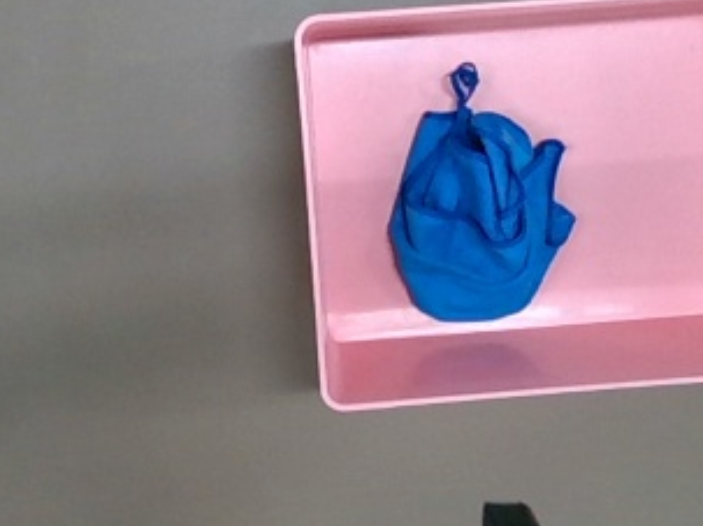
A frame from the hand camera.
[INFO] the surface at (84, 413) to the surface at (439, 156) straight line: 12.4 inches.
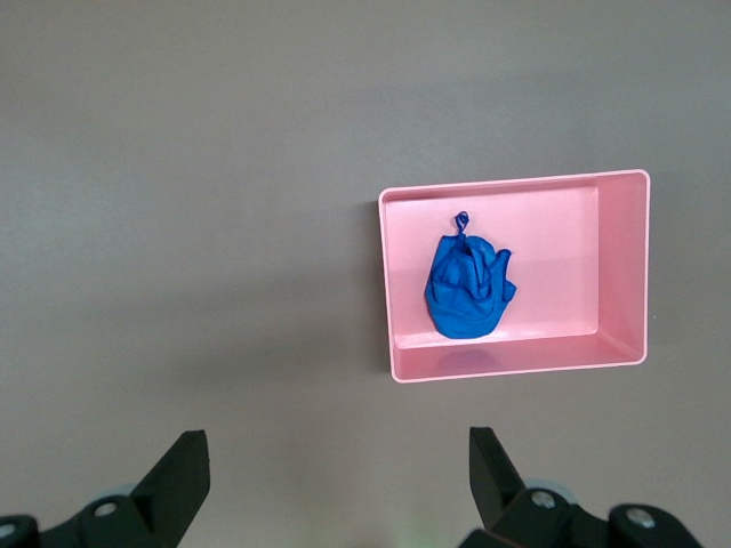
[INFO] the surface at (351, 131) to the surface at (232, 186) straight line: 7.1 inches.
